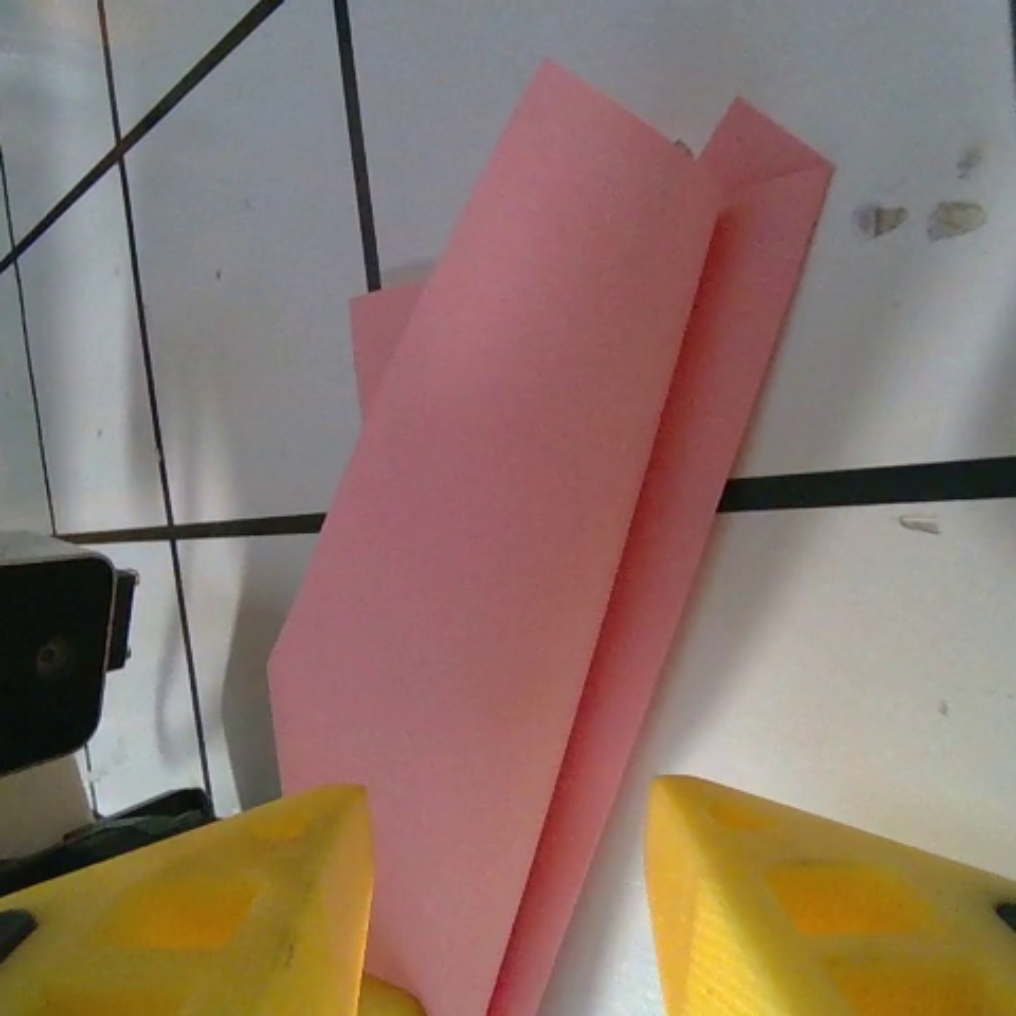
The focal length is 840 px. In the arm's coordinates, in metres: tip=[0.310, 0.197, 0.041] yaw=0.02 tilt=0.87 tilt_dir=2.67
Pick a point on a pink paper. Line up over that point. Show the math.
Pink paper: at (532, 530)
Where the gripper would land: (663, 753)
Gap right in the picture ≈ -0.009 m
Gap up in the picture ≈ 0.031 m
Picture right, in the arm's axes = (cos(yaw), sin(yaw)) = (cos(0.02), sin(0.02)) = (1.000, 0.020)
Picture up, in the arm's axes = (-sin(yaw), cos(yaw)) = (-0.020, 1.000)
Move = gap right × picture right + gap up × picture up = -0.009 × (1.000, 0.020) + 0.031 × (-0.020, 1.000) = (-0.010, 0.031) m
Target = tip + move = (0.310, 0.197) + (-0.010, 0.031) = (0.300, 0.228) m
Length of the move = √((-0.010)² + 0.031²) = 0.033 m
Lined up before the move (within 0.02 m)? 0.033 ≥ 0.02, so no
